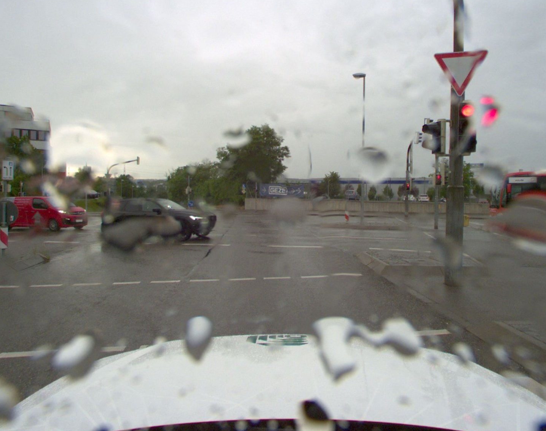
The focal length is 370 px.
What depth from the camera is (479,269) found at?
7584 millimetres

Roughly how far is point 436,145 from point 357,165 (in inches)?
540

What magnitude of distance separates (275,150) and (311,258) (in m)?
42.1

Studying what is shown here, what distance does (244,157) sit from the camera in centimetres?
4932

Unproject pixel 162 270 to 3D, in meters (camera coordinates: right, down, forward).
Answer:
(-2.33, 1.14, 7.87)

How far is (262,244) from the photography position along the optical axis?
12390 mm

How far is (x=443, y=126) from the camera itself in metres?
6.27

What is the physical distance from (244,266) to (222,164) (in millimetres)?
53618

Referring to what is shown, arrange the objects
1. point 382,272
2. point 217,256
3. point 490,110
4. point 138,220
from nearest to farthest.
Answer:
point 490,110, point 382,272, point 217,256, point 138,220

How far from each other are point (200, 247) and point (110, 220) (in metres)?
5.01

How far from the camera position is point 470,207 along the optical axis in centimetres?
3224

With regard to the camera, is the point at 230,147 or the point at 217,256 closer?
the point at 217,256

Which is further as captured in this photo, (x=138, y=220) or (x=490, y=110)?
(x=138, y=220)

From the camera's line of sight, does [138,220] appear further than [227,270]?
Yes

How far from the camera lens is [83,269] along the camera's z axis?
8258 mm

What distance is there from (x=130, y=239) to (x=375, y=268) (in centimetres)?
1049

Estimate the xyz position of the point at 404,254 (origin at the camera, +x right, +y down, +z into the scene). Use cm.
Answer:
(316, 92, 895)

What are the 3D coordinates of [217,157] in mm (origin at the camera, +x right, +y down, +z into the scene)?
(-10132, -10562, 67078)

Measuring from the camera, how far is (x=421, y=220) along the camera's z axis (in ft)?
86.6

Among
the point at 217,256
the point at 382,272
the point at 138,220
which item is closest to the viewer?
the point at 382,272

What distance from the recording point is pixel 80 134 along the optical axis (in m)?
37.6

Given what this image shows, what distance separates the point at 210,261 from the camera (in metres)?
9.03

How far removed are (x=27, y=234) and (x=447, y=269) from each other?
9.45m
